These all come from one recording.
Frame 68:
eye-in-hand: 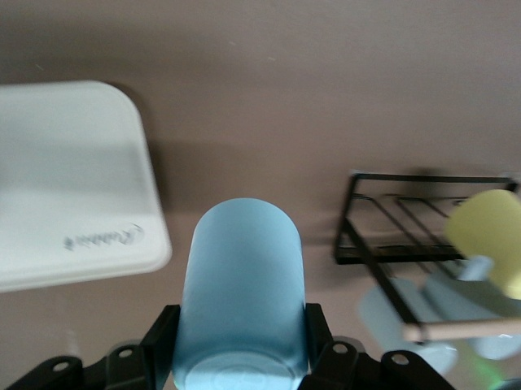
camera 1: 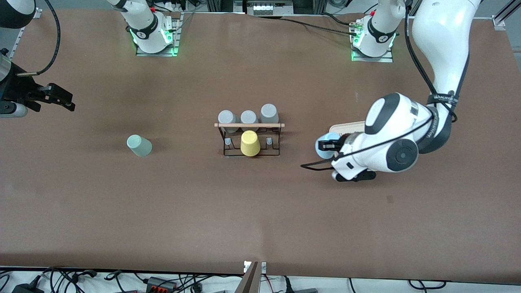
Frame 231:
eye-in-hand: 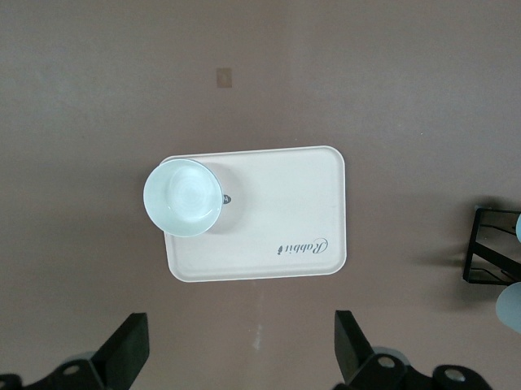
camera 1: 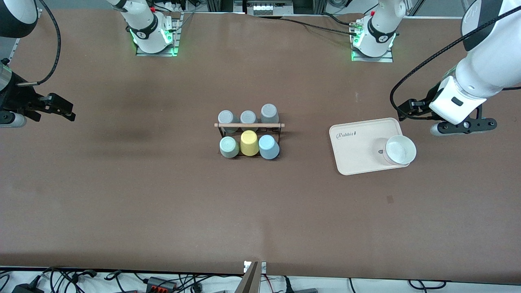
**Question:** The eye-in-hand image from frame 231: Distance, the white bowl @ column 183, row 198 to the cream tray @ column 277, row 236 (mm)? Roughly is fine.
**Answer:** 170 mm

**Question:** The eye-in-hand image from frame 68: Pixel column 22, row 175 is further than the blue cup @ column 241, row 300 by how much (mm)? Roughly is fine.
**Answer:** About 184 mm.

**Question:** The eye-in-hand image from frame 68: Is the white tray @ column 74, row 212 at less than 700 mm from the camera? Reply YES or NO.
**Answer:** YES

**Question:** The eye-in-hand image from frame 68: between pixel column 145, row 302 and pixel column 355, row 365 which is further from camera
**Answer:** I'd go with pixel column 145, row 302.

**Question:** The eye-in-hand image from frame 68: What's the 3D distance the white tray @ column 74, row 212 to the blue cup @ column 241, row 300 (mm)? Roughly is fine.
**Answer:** roughly 291 mm

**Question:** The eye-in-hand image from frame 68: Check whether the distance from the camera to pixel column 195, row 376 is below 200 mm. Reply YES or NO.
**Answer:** YES

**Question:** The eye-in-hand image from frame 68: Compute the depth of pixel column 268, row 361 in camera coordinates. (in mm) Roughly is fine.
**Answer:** It's roughly 116 mm from the lens.

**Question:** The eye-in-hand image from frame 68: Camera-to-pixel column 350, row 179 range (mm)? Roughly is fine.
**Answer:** 380 mm, roughly.

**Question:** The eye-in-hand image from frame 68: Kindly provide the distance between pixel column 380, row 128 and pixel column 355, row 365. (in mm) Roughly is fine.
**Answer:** roughly 300 mm

